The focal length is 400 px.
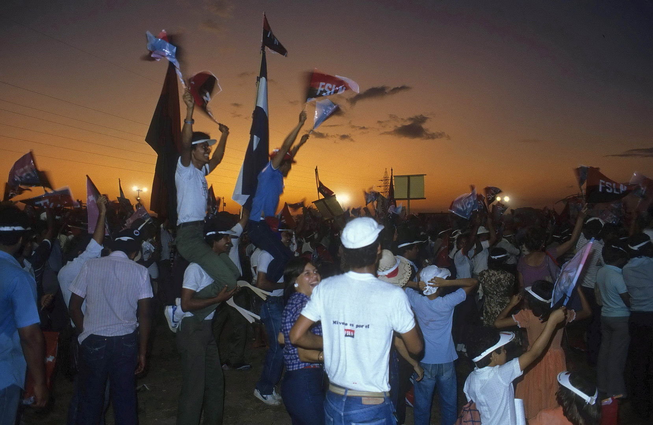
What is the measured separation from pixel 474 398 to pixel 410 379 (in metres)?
2.19

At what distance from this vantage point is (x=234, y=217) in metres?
6.96

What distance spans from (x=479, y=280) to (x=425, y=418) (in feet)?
5.97

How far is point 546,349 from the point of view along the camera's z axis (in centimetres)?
391

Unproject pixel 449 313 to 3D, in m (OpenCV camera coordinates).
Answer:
(1.31, 1.06, 4.25)

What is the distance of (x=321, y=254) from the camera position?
8.45 meters

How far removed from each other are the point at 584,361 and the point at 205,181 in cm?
733

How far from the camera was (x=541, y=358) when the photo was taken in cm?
394

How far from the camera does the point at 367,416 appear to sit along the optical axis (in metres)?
2.50

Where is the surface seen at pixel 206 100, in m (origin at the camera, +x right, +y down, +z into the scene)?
(-1.45, -1.35, 4.86)

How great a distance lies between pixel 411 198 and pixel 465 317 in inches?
911

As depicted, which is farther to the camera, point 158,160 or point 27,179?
point 27,179

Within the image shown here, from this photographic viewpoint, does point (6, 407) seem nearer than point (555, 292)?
Yes

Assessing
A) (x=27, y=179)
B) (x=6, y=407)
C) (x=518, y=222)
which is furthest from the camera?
(x=518, y=222)

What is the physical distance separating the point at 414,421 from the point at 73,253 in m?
5.14

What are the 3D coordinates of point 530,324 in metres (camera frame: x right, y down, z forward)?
(2.11, 1.16, 4.16)

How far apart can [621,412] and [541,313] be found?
2907 millimetres

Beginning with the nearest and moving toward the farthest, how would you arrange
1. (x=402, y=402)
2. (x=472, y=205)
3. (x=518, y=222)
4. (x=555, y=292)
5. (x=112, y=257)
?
(x=555, y=292) < (x=112, y=257) < (x=402, y=402) < (x=472, y=205) < (x=518, y=222)

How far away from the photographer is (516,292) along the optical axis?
6125mm

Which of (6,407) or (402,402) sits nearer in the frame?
(6,407)

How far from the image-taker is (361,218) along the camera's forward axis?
2664mm

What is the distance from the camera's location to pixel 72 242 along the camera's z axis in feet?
21.5

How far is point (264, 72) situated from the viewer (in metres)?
4.96
